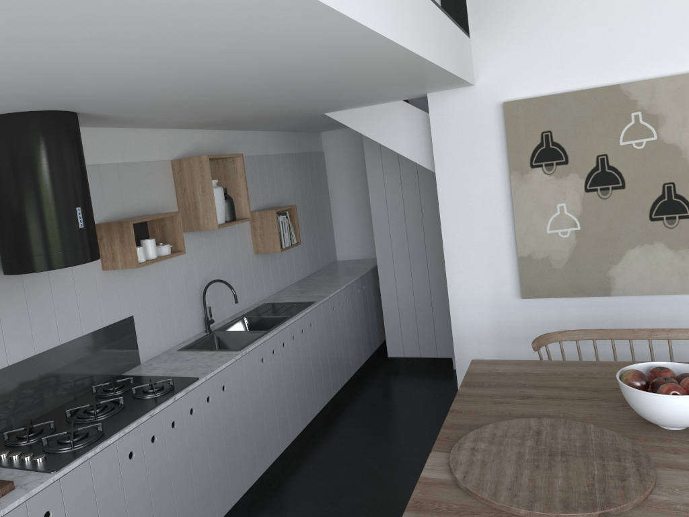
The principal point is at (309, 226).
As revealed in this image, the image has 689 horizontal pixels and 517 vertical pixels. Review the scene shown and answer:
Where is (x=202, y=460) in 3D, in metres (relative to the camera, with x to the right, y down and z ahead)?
(-0.55, 1.20, 3.06)

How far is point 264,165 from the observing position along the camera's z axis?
202 inches

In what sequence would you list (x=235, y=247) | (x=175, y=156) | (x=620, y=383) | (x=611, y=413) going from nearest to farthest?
1. (x=620, y=383)
2. (x=611, y=413)
3. (x=175, y=156)
4. (x=235, y=247)

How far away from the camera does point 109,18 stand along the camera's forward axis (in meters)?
1.34

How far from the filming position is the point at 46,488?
7.16ft

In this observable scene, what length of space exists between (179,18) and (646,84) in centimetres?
289

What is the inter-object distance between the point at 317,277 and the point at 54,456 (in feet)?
11.3

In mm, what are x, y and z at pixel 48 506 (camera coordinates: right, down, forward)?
(-961, 1029, 2186)

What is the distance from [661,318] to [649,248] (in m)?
0.44

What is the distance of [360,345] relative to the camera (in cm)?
532

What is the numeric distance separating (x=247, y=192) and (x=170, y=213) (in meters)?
0.86

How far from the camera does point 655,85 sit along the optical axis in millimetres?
3273

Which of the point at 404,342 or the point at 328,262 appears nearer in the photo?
the point at 404,342

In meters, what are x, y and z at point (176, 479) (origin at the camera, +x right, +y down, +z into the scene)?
(-0.64, 1.22, 2.86)

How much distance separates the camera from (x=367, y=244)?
6.33 m

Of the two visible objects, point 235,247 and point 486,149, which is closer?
point 486,149

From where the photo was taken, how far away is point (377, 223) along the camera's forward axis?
5.34m

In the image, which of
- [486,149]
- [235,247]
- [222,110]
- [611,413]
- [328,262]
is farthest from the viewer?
[328,262]

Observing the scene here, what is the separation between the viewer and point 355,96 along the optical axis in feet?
11.4

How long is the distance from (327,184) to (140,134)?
2982 millimetres

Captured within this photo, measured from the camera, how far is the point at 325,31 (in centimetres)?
173

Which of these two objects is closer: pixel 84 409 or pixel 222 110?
pixel 84 409

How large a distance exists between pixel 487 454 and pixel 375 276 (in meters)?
3.91
